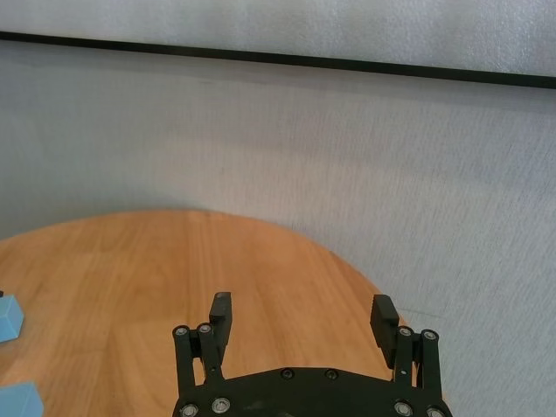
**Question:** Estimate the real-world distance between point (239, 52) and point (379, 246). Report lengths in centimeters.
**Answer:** 33.3 cm

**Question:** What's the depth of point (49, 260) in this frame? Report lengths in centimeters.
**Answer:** 43.9 cm

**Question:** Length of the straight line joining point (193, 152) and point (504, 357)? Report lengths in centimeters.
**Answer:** 58.9 cm

